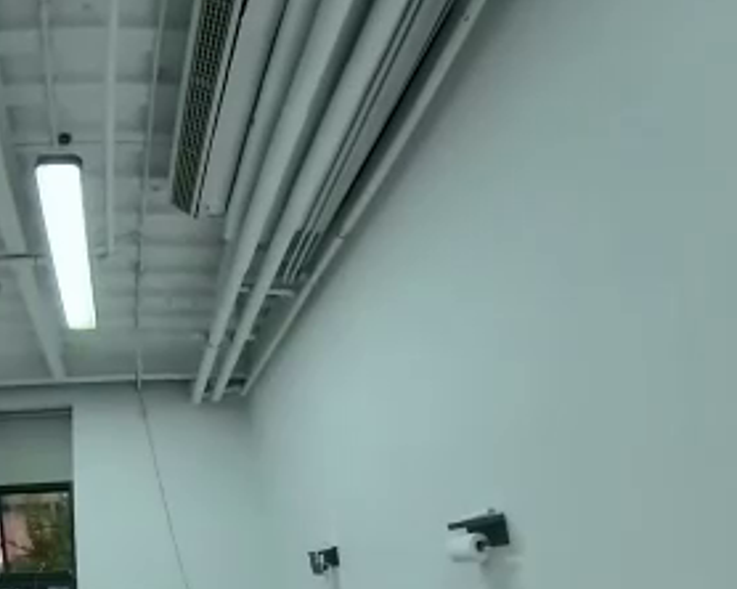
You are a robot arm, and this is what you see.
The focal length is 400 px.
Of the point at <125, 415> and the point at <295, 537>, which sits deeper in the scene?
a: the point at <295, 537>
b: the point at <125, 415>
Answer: b: the point at <125, 415>
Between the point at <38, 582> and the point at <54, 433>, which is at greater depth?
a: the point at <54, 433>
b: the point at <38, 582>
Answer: a: the point at <54, 433>
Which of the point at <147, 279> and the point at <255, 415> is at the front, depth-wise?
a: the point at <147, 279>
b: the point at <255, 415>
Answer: a: the point at <147, 279>
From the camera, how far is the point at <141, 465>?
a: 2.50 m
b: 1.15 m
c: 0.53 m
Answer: a: 2.50 m
